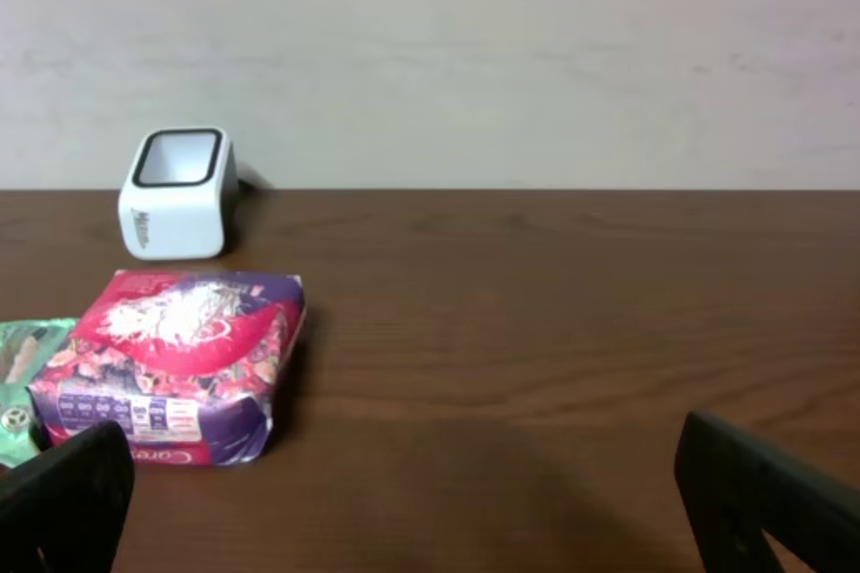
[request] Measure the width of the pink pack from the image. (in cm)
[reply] 12.0
